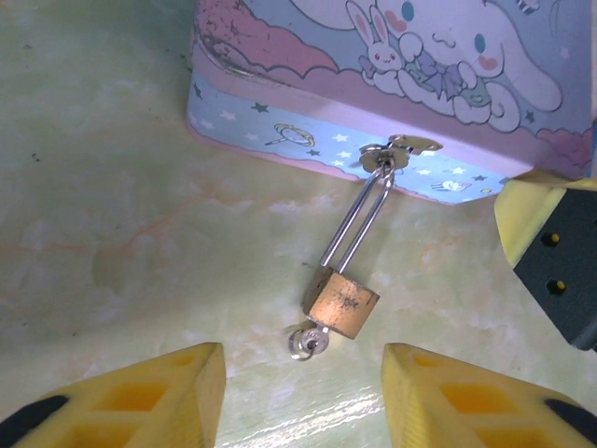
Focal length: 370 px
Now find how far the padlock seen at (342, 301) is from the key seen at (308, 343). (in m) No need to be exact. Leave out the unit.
0.03

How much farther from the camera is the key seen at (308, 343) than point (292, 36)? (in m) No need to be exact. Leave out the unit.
0.07

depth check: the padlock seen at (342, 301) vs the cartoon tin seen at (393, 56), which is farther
padlock

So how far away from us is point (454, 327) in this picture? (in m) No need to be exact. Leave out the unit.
0.22

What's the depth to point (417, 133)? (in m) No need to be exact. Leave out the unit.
0.13

